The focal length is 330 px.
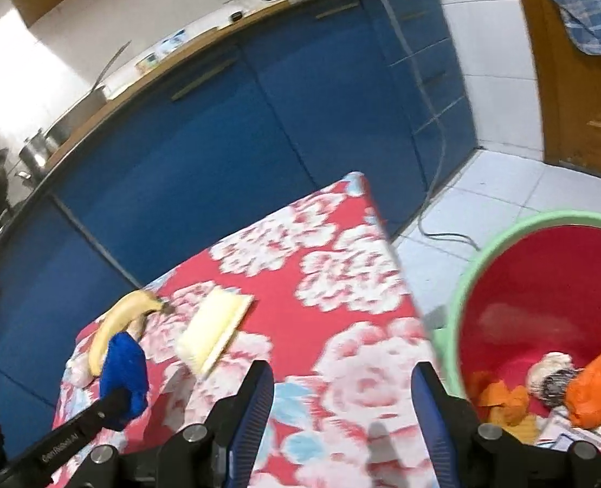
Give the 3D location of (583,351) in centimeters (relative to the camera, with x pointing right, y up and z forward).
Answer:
(35.3, -12.5, 28.8)

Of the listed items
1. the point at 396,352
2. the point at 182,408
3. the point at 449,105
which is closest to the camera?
the point at 396,352

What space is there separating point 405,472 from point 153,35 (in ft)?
4.163

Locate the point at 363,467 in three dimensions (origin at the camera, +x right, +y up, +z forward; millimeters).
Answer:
(35, -134, 164)

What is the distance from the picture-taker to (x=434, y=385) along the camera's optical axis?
0.089 m

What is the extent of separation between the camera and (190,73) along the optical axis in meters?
0.578

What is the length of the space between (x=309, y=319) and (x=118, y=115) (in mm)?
535

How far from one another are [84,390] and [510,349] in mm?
593

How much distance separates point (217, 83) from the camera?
61.6cm

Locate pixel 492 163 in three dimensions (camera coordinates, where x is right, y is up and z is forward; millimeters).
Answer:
(744, 343, 1138)

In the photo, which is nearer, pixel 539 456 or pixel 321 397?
pixel 539 456

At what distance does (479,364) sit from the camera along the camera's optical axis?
1.024ft

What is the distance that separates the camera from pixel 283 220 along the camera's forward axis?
0.411 meters

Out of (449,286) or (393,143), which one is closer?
(449,286)

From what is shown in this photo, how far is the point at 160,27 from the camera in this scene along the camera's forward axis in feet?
2.936

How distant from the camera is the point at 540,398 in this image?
11.89 inches

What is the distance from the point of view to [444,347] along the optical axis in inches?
8.37

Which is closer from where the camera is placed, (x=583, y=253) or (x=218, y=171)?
(x=583, y=253)

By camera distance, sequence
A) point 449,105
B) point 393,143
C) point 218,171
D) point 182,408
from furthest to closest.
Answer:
point 449,105 → point 393,143 → point 218,171 → point 182,408

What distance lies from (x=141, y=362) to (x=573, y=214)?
39.5 centimetres

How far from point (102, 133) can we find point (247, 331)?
49.0 centimetres

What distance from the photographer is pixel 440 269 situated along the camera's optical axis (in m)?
0.914

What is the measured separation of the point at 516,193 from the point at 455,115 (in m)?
0.360
